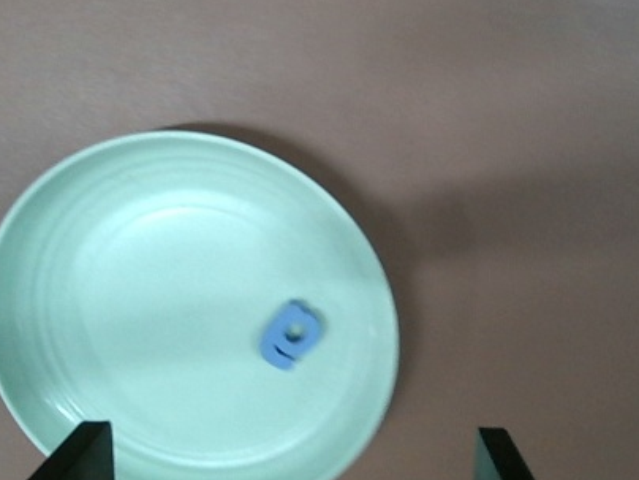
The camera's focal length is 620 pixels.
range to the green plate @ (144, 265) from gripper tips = 16.9 cm
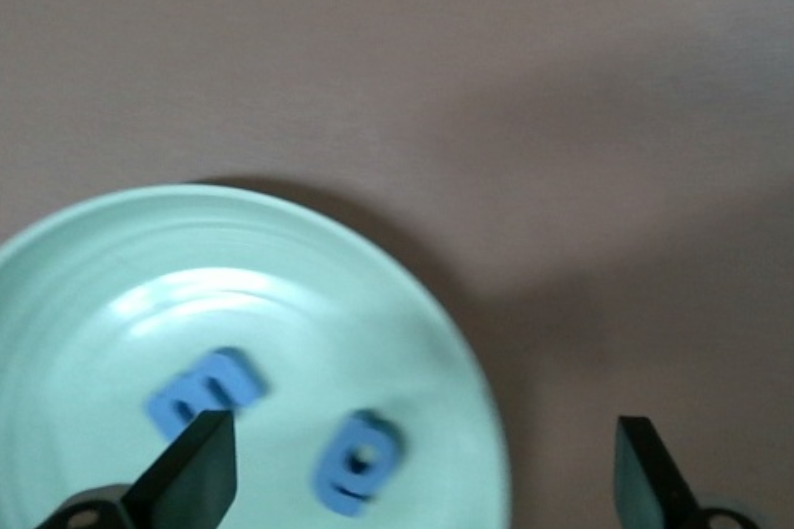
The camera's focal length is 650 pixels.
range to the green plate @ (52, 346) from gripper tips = 15.0 cm
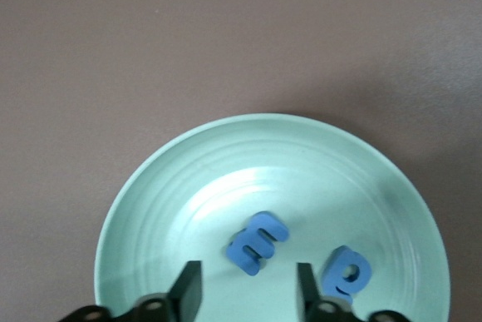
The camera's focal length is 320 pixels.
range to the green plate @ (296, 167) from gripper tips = 7.3 cm
